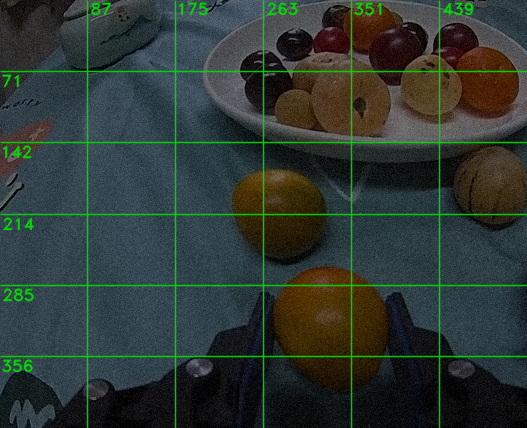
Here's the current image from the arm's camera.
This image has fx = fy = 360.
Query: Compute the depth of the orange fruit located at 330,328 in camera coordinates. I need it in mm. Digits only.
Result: 98
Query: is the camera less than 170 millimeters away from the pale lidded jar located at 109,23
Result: No
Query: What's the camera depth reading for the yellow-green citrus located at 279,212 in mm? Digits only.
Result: 145
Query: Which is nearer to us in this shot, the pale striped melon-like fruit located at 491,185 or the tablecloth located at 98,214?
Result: pale striped melon-like fruit
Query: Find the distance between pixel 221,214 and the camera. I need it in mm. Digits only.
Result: 184
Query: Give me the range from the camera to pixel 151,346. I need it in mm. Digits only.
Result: 140
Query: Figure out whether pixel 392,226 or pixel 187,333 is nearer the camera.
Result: pixel 187,333
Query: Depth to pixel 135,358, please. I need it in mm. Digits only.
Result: 137
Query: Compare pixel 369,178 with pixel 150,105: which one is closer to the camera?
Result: pixel 369,178
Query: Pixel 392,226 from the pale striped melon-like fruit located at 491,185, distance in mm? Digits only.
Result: 53
